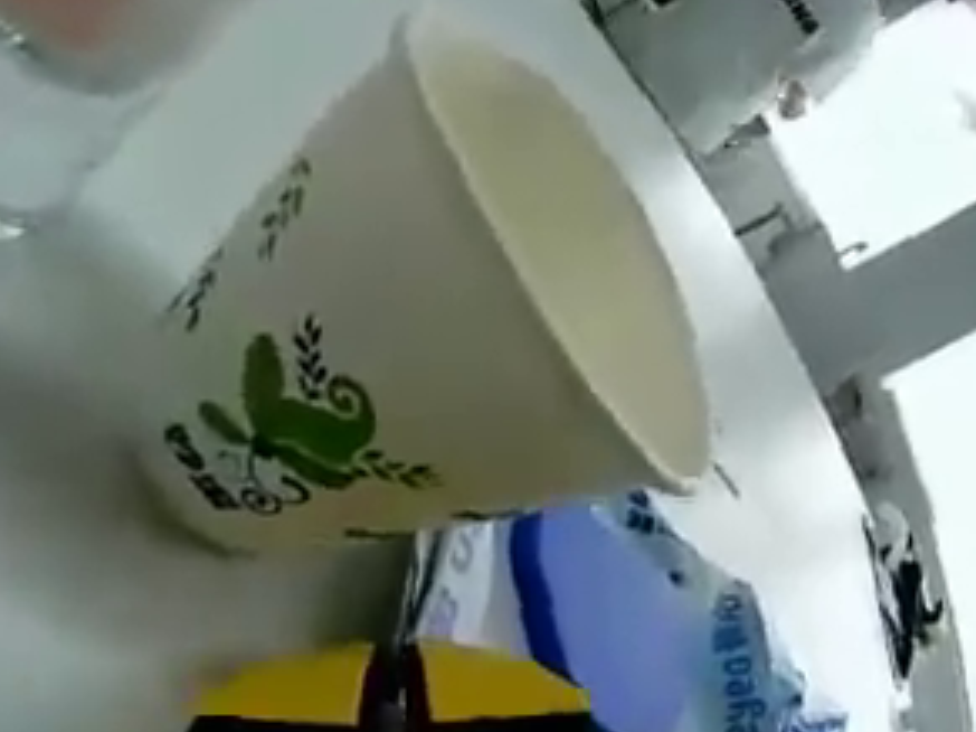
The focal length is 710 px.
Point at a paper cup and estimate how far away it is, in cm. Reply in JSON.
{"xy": [437, 330], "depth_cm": 7.3}
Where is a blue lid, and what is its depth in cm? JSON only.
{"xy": [602, 616], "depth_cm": 18.9}
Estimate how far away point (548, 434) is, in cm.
7.5
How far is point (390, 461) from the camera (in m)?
0.09
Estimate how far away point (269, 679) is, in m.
0.10
